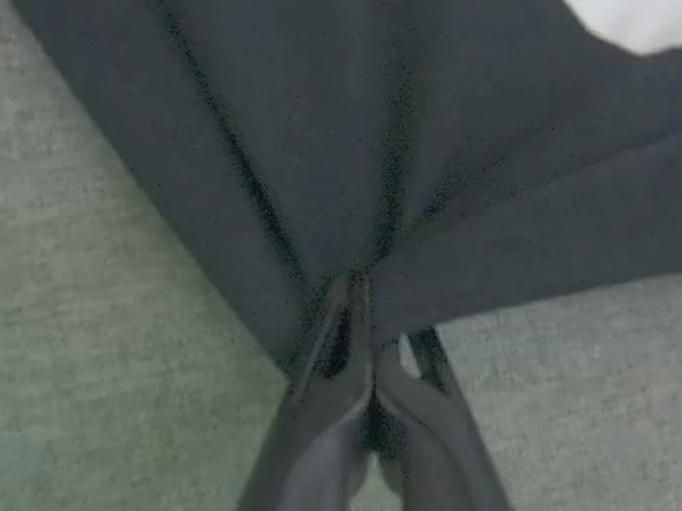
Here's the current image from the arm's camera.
Report the depth value at the point at x=551, y=320.
124 millimeters

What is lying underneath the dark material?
a greyish-green textured surface

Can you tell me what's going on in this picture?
A gripper is pinching the corner of a dark piece of fabric above a greyish-green textured surface, with a bit of something white at the top right.

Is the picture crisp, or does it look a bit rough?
rather soft, with speckled noise in the shadows

